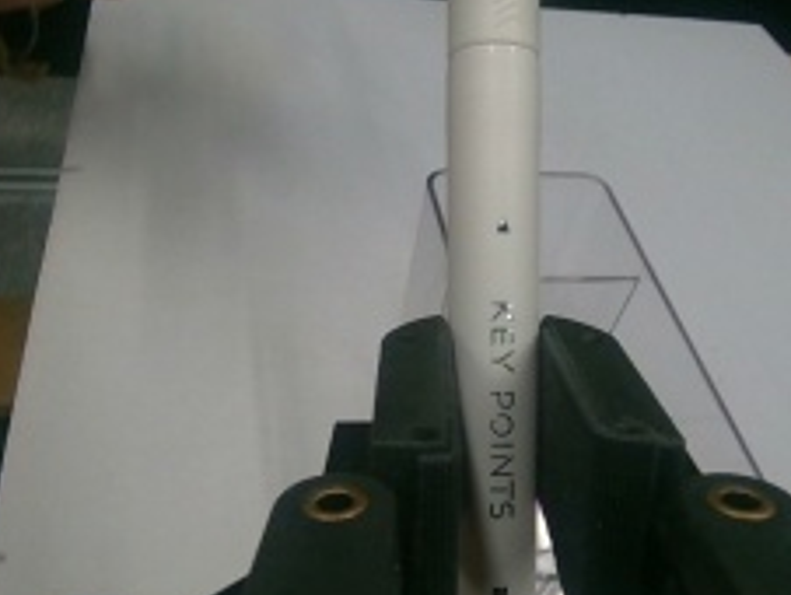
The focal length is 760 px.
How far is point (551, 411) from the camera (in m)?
0.09
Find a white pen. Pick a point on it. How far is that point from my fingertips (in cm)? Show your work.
Where the fingertips would meet: at (472, 376), depth: about 11.2 cm
White pen: at (509, 390), depth: about 9.9 cm
Forward = object depth - fingertip depth = 9.9 - 11.2 = -1.3 cm
Right of the fingertips: about 0.4 cm
Down from the fingertips: about 0.1 cm
Total distance = sqrt(forward^2 + right^2 + down^2) = sqrt((-1.3)^2 + 0.4^2 + 0.1^2) = 1.4 cm
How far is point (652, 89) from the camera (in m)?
0.52
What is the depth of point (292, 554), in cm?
6.2
